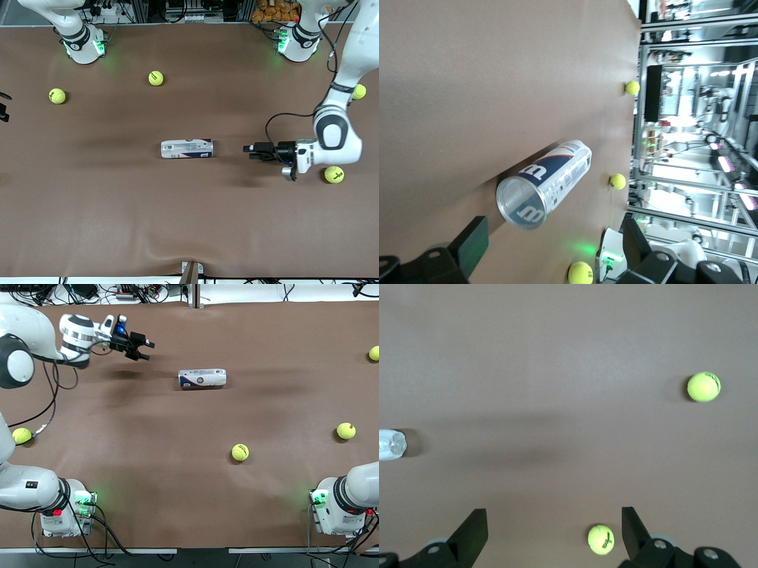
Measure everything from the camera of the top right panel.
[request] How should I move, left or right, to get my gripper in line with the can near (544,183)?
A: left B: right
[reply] A
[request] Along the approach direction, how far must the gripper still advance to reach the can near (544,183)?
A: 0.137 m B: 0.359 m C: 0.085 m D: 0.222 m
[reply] A
